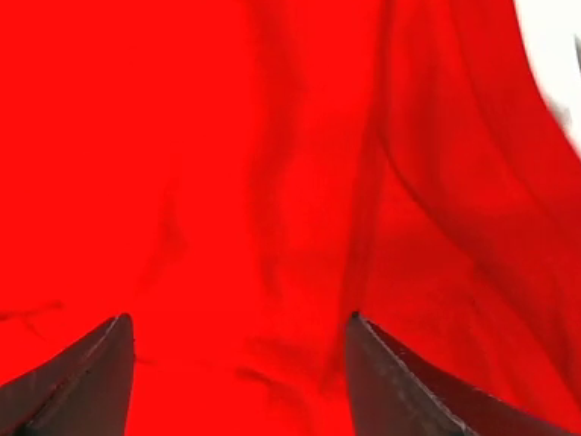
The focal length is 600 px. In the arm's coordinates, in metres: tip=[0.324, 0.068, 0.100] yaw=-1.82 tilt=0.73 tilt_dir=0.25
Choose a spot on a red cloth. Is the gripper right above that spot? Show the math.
Red cloth: at (232, 114)
Spot straight below the gripper: (327, 256)
Gap right in the picture ≈ -0.036 m
Gap up in the picture ≈ 0.051 m
Picture right, in the arm's axes = (cos(yaw), sin(yaw)) = (cos(-1.82), sin(-1.82)) = (-0.247, -0.969)
Picture up, in the arm's axes = (-sin(yaw), cos(yaw)) = (0.969, -0.247)
Move = gap right · picture right + gap up · picture up = -0.036 · (-0.247, -0.969) + 0.051 · (0.969, -0.247) = (0.058, 0.022) m
Target = tip + move = (0.324, 0.068) + (0.058, 0.022) = (0.382, 0.090) m
Distance to move = √(0.058² + 0.022²) = 0.062 m
Lined up (within 0.02 m)? 0.062 ≥ 0.02, so no
